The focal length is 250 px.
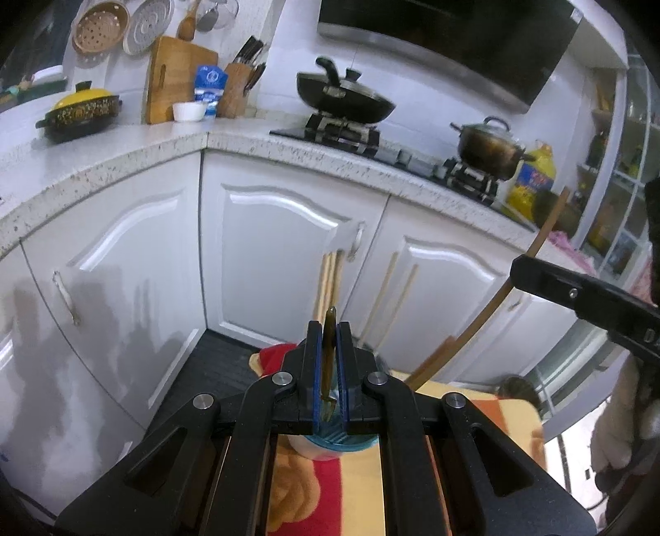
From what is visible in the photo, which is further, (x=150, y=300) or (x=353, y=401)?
(x=150, y=300)

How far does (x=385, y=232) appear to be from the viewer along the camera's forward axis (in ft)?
1.86

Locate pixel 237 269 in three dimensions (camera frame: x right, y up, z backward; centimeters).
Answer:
(-25.4, 0.2, -69.9)

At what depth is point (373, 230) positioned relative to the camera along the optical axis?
0.57 m

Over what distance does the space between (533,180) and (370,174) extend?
823 millimetres

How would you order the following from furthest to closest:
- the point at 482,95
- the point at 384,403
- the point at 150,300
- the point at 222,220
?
the point at 482,95, the point at 222,220, the point at 150,300, the point at 384,403

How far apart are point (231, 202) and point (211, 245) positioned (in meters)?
0.16

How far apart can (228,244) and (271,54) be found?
865 mm

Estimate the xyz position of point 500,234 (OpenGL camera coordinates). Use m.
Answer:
(0.406, 0.082, -0.487)

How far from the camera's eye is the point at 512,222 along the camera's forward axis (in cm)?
48.4

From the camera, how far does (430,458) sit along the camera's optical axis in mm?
45

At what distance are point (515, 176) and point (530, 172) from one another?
0.09 m

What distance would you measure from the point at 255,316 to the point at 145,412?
48.2cm

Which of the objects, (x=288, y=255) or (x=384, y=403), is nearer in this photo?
(x=384, y=403)

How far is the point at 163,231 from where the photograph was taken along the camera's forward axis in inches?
18.79

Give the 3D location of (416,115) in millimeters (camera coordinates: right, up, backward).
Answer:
(370, 633, -857)

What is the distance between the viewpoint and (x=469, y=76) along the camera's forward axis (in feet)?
2.19

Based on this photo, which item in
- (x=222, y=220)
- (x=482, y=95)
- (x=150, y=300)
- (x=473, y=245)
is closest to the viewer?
(x=150, y=300)

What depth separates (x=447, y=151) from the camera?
2.975 ft

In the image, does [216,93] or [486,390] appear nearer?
[216,93]

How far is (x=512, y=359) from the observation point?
0.74 meters

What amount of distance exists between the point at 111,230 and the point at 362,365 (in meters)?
0.45

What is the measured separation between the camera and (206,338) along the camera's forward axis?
2.907 feet
